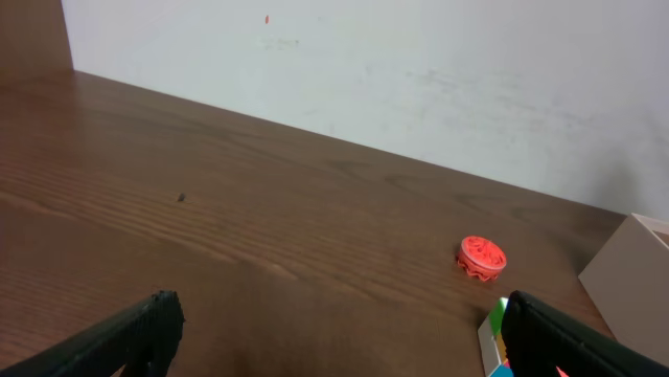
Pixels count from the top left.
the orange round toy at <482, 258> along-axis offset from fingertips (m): 0.233
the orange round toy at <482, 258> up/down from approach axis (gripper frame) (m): down by 0.161
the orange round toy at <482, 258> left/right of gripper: right
